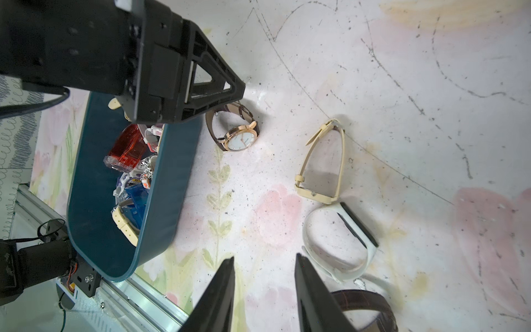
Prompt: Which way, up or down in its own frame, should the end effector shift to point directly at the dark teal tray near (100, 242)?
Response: Move down.

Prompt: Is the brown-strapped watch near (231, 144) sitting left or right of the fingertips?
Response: From what I can see, left.

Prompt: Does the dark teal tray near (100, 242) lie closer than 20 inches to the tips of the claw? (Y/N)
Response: Y.

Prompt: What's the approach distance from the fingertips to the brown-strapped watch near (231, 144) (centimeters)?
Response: Looks like 14.5 centimeters.

